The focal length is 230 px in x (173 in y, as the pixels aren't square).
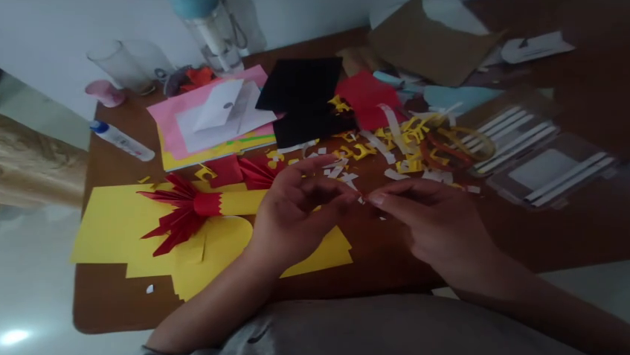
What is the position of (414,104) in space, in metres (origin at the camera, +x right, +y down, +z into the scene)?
(0.184, -0.177, 0.509)

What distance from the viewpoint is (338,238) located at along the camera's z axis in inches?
14.37

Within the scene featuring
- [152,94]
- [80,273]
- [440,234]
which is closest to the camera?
[440,234]

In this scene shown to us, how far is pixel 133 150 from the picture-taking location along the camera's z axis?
453mm

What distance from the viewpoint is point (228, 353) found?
179 mm

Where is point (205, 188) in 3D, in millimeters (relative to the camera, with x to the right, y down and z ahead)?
(-211, 28, 433)

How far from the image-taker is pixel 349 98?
502 mm

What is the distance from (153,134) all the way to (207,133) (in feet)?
0.675

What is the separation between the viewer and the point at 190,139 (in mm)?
512

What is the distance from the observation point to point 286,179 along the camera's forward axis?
8.99 inches

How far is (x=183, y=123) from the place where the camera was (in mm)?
533

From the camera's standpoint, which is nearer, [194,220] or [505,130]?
[194,220]

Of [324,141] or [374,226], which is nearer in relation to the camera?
[374,226]

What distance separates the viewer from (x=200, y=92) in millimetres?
559

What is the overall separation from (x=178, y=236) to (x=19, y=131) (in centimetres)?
72.4

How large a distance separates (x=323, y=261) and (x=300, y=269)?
0.040 metres

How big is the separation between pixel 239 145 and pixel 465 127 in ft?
1.355

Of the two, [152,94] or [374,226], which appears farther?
[152,94]

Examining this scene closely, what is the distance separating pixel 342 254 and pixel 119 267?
407 mm

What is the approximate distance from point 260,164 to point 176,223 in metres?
0.210

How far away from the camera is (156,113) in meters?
0.544

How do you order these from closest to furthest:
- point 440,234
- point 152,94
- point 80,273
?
point 440,234 → point 80,273 → point 152,94

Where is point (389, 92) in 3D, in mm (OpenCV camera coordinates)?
(133, -202, 495)
